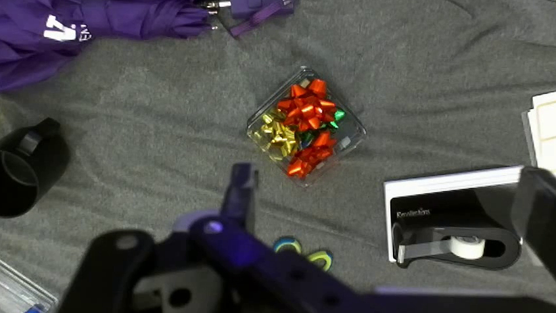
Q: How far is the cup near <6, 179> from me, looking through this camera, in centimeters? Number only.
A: 61
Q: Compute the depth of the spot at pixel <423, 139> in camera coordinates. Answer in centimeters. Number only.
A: 64
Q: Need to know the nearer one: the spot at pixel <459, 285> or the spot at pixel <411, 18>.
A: spot at pixel <411, 18>
